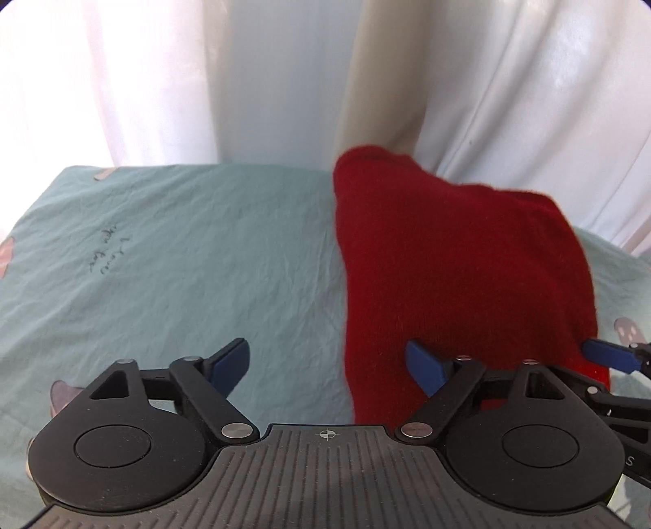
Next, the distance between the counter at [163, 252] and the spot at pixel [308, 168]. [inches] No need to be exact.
9

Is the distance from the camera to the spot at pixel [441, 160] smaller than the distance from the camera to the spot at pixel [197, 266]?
no

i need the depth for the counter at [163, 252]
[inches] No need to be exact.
12

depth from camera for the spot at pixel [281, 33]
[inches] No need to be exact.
10

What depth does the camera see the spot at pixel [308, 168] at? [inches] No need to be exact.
17

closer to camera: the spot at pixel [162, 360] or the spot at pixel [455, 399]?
spot at pixel [455, 399]

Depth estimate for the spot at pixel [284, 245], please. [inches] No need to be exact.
12

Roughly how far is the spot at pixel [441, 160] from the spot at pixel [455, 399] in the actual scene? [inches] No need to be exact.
15

